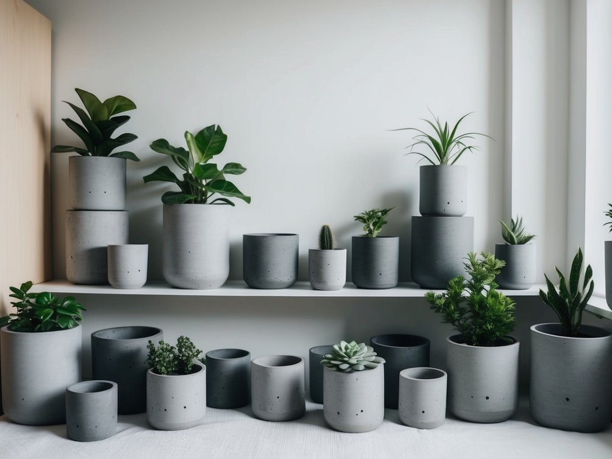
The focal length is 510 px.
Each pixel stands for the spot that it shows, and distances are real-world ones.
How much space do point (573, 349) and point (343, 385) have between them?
0.64 metres

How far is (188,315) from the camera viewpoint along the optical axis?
1.85 meters

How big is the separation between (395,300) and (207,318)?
673 millimetres

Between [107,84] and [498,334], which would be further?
[107,84]

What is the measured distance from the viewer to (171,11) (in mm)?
1850

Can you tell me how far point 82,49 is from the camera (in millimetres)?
1873

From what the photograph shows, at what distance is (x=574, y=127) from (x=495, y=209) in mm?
377

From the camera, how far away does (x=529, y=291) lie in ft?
5.37

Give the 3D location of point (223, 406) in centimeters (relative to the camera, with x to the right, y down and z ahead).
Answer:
(-26, 56, 164)

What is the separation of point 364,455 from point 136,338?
841 mm

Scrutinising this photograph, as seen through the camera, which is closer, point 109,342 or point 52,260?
point 109,342

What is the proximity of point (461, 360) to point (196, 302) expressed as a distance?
929mm

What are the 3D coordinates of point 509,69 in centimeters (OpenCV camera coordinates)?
(71, -56, 177)

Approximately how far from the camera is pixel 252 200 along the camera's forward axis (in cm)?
183

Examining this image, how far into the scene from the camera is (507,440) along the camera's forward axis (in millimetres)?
1376

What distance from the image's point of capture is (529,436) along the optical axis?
1.40 m

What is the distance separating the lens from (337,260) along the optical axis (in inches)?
63.8

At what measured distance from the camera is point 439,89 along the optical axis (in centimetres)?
181

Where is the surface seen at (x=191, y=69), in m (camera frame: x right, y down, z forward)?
(-0.41, -0.57, 1.84)

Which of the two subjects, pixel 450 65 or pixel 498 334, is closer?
pixel 498 334

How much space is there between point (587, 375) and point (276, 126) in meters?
1.25
